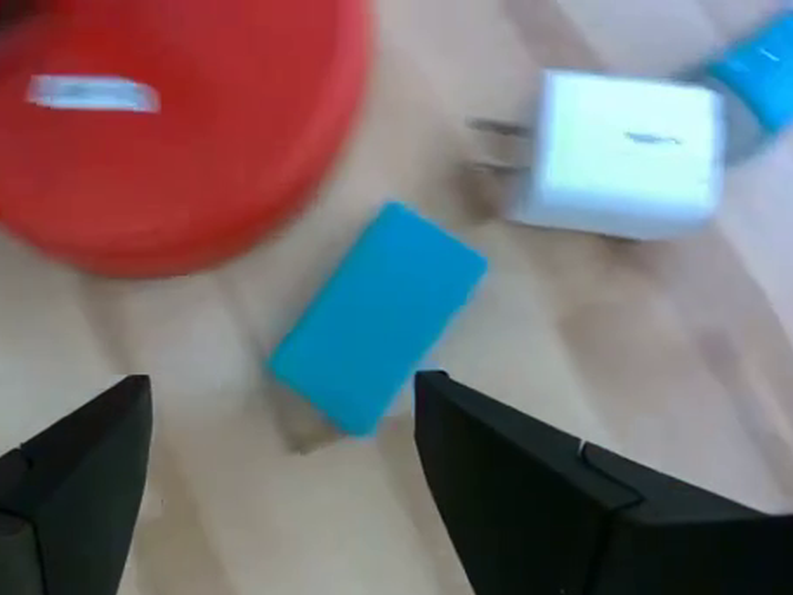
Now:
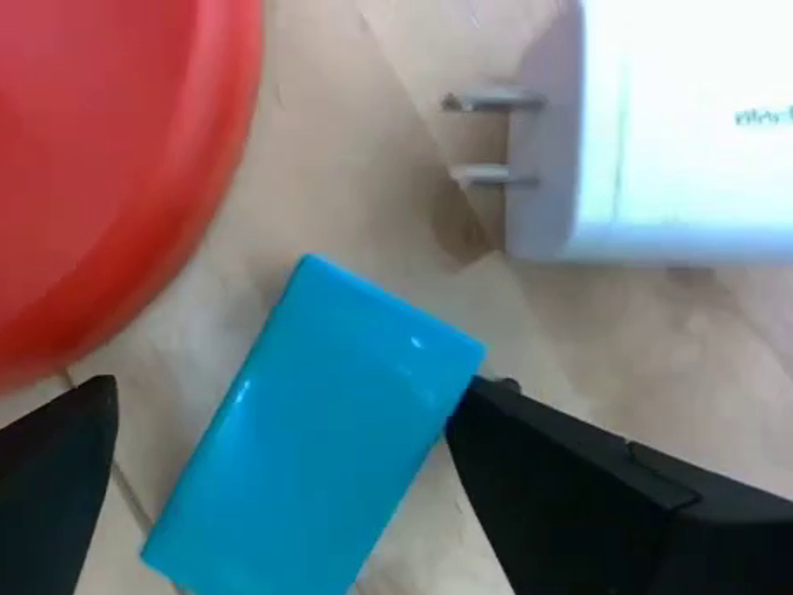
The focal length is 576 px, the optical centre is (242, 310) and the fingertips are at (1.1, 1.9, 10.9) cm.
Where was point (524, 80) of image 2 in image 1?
[516, 117]
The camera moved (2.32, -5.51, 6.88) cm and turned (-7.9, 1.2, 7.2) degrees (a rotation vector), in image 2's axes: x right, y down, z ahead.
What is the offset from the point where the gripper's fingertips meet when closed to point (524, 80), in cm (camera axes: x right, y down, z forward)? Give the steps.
In image 1: (516, 117)
Lens distortion: small
Corrected for the turn = (516, 117) rotated by (7.9, -1.2, -7.2) degrees = (485, -8)
Disparity in y = -8 - 80 = -88 px
Pixels from centre = -8 - 310 = -318 px
Depth = (focal length · move down - pixels from centre · move ahead) / disparity = (576 · (-5.51) - (-318) · 6.88) / (-88) = (-3173.76 - (-2187.84)) / (-88) = -985.92 / (-88) = 11.2 cm
Right of the camera = (x - centre x) · depth / focal length = (524 - 242) · 11.2 / 576 = 5.5 cm
Down from the camera = (y - centre y) · depth / focal length = (80 - 310) · 11.2 / 576 = -4.5 cm
From the fingertips = (right, down, depth) - fingertips = (5.5, -4.5, 11.2) - (1.1, 1.9, 10.9) = (4.4, -6.4, 0.3) cm
Between the fingers? no
